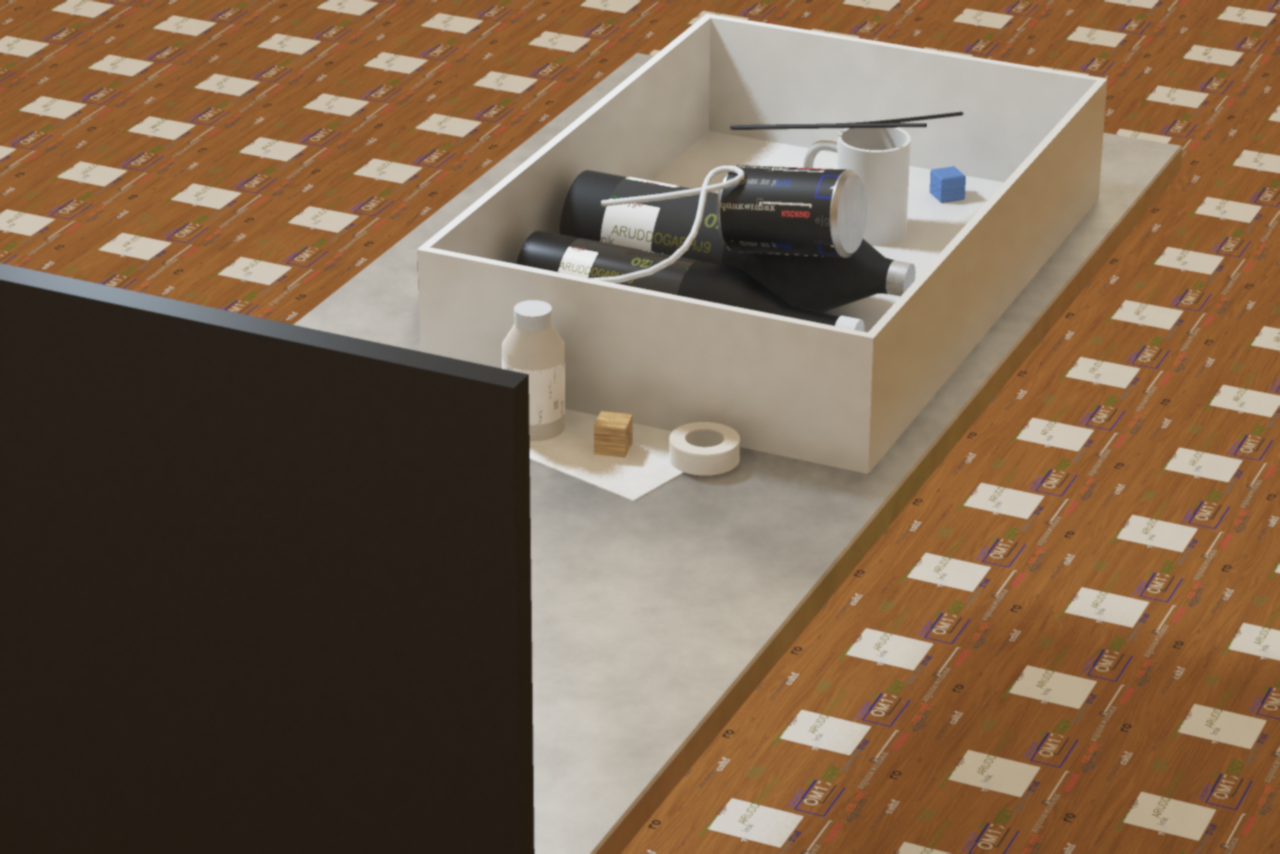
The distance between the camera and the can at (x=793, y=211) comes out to 2.9 m.
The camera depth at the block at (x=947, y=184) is 3.3 m.
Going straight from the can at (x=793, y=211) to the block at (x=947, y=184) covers 0.4 m.
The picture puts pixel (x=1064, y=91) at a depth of 3.3 m.
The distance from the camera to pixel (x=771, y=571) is 2.7 m.
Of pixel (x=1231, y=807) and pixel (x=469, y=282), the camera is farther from pixel (x=1231, y=807).
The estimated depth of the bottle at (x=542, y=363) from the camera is 2.8 m.
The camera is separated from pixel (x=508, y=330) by 2.9 m.
